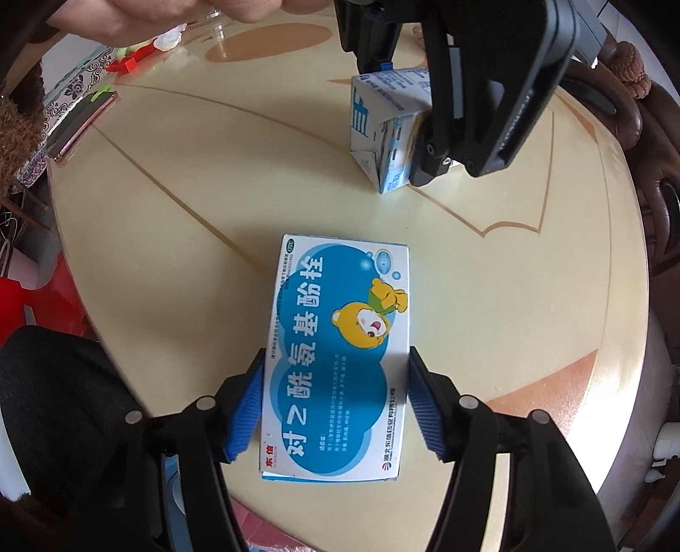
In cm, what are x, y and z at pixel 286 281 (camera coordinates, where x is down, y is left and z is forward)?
(-0.2, 2.2, 11.3)

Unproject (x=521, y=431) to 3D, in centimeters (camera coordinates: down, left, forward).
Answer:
(4.8, -6.1, 6.0)

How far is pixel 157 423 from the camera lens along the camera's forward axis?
64 mm

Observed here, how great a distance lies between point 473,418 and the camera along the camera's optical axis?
0.065 m

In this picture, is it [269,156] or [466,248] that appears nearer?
[466,248]

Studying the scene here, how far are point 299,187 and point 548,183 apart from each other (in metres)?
0.217

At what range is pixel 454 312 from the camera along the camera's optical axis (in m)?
0.131

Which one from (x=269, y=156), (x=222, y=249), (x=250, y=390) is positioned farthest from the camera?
(x=269, y=156)

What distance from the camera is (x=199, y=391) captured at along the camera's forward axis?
118mm

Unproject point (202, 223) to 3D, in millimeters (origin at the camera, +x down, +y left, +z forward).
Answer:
(-40, 85, 148)

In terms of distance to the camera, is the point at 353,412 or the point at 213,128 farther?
the point at 213,128

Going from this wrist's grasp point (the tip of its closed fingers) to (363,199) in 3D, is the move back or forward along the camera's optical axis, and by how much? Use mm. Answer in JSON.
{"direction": "forward", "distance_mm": 22}

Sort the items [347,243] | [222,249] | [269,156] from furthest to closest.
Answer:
[269,156] → [222,249] → [347,243]

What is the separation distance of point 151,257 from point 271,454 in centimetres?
14.1

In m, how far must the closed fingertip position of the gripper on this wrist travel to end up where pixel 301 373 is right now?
0.033

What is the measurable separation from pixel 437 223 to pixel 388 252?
0.052 metres

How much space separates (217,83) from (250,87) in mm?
59

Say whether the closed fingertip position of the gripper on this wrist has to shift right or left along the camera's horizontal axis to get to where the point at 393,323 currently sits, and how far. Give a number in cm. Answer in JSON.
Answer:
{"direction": "right", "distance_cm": 2.3}

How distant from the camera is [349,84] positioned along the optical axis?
0.638 feet

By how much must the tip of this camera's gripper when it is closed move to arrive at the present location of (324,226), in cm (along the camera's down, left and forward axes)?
(-7.1, 0.8, 1.6)

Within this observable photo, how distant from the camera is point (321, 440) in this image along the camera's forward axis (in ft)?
0.297

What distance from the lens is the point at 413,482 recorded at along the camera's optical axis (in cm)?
10.4

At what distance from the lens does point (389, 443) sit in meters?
0.091

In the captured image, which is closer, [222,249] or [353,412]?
[353,412]

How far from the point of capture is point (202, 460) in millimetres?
49

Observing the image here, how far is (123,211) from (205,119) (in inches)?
4.34

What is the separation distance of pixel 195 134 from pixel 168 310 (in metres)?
0.157
